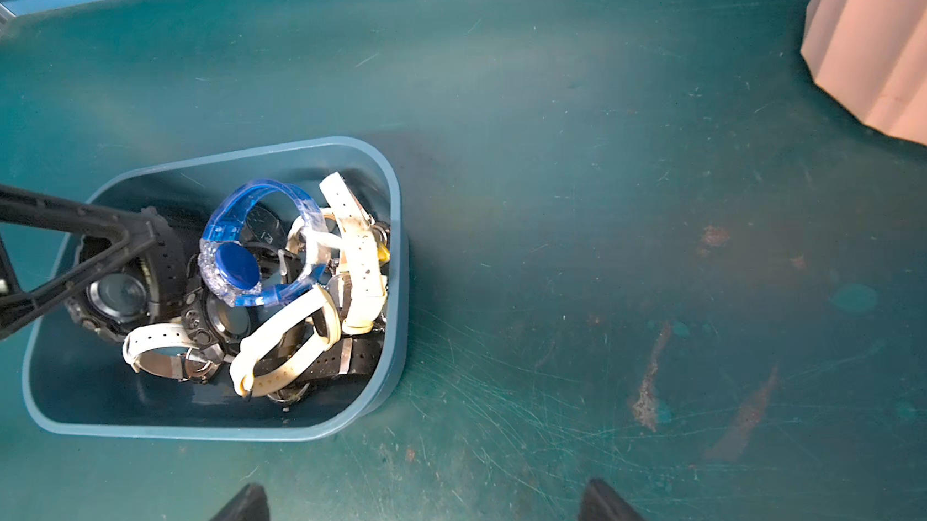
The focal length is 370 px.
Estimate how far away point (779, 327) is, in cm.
20.5
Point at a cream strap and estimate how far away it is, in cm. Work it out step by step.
Position in the image: (258, 344)
Edge pixels: (234, 386), (335, 306)
Apparent size = √((335 - 234)² + (386 - 306)²) = 129 px
Real size ≈ 7.4 cm
Depth = focal length × real size / apparent size = 370 × 7.4 / 129 = 21.2 cm
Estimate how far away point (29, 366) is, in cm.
22.7
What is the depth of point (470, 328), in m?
0.243
